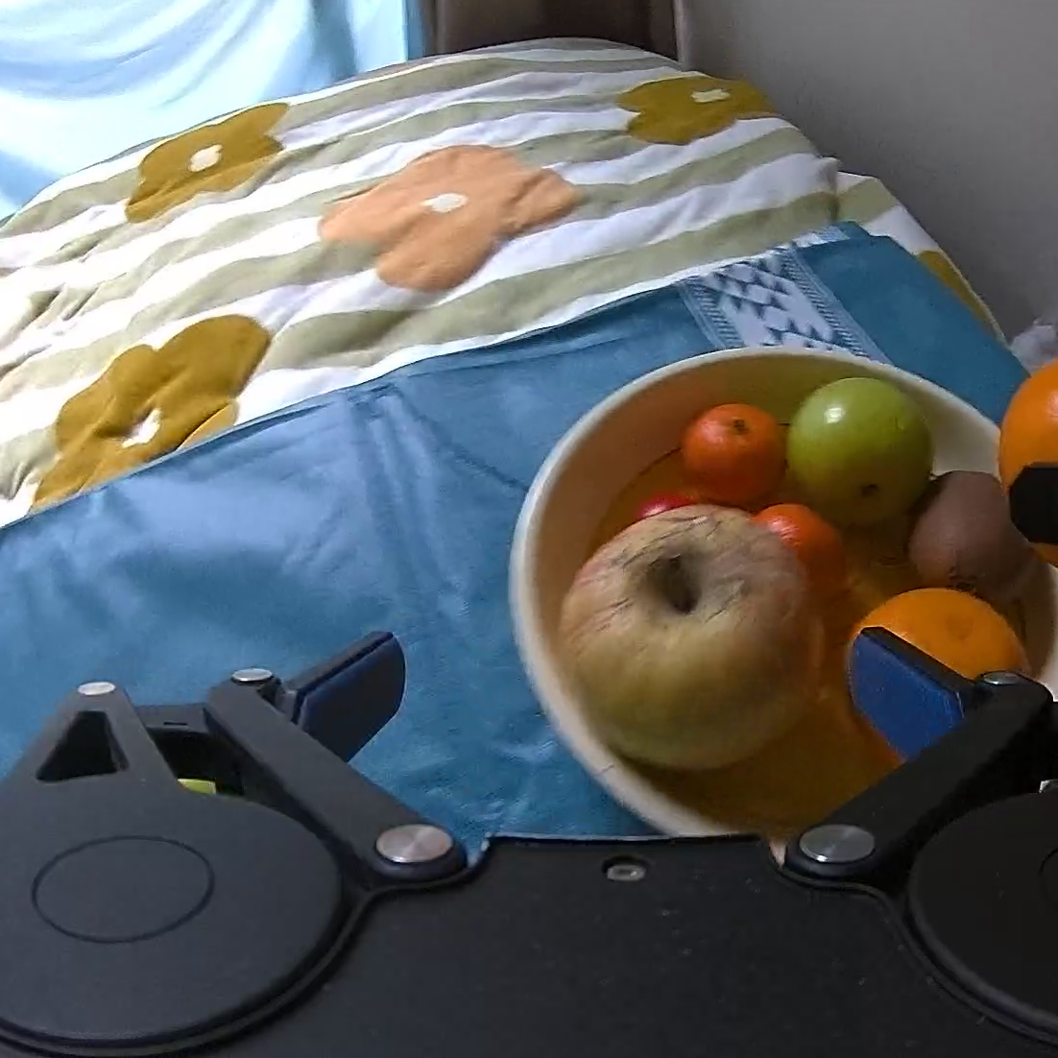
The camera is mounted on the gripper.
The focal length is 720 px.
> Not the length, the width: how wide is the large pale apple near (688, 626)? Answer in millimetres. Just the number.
67
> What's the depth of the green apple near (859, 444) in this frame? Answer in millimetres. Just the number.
233
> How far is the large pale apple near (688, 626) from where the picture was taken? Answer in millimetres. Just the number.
177
